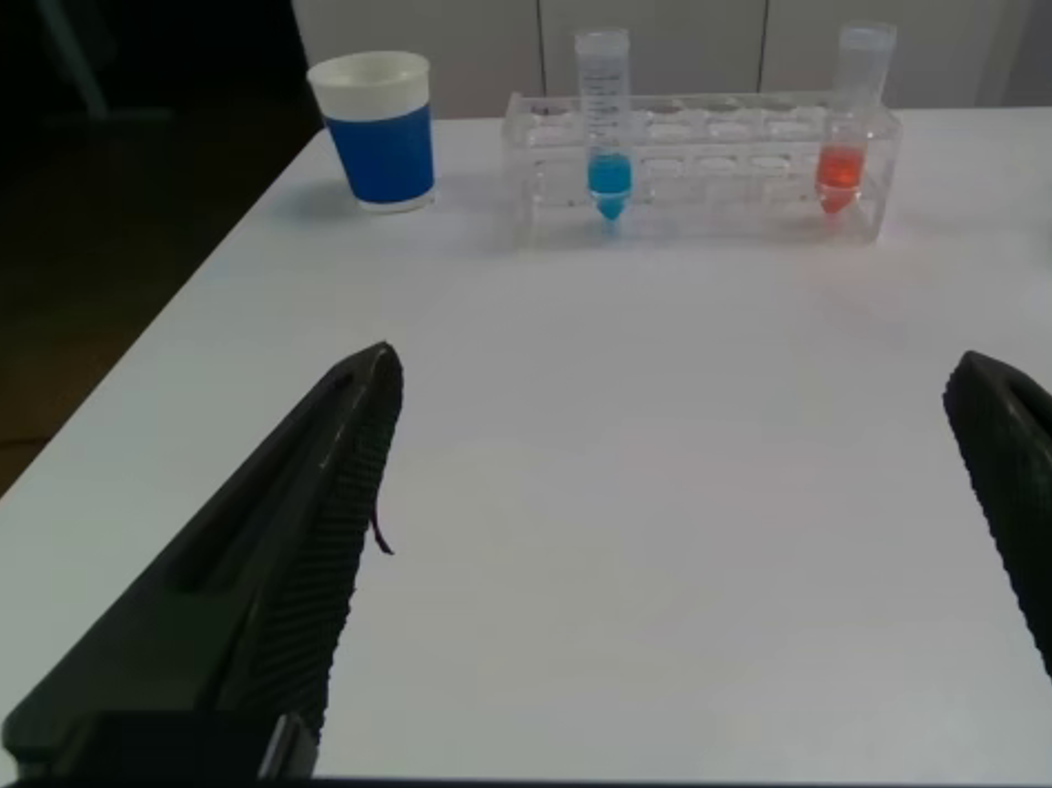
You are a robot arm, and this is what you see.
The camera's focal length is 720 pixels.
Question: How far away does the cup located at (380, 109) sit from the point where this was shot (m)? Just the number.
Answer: 0.456

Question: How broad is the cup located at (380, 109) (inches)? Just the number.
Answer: 2.5

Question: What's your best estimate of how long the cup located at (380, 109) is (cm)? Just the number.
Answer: 10.5

